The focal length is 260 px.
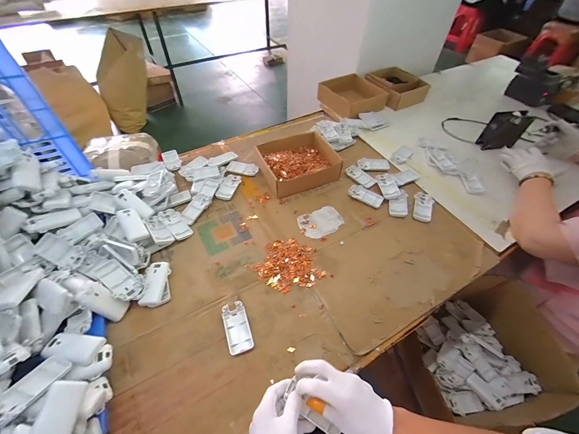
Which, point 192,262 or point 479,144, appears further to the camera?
point 479,144

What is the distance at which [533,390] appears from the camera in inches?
26.32

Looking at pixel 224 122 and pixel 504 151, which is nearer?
pixel 504 151

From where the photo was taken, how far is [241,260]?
1.986ft

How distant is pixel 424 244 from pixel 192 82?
254.7 centimetres

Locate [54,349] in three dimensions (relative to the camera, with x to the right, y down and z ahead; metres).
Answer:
(-0.386, 0.218, 0.427)

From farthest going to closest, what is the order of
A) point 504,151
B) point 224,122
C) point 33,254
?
point 224,122, point 504,151, point 33,254

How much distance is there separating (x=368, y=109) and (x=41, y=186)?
1.017 m

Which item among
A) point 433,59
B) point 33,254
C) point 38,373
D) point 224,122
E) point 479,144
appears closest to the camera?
point 38,373

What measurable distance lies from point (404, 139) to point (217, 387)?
859 mm

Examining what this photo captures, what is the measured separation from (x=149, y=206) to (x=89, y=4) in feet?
6.402

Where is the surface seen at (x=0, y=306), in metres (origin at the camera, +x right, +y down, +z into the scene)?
(-0.457, 0.142, 0.412)

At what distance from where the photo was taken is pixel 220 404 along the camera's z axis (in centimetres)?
44.2

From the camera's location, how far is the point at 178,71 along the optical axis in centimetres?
235.9

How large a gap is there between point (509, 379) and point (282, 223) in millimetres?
722

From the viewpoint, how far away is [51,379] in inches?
15.41

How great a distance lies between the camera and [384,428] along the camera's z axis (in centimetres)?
35.9

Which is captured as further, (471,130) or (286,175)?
(471,130)

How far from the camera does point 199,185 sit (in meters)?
0.727

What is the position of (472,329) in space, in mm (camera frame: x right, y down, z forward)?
(561, 347, 802)

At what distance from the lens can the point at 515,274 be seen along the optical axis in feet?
2.485

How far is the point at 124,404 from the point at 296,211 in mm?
516

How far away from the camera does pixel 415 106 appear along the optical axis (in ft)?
3.124
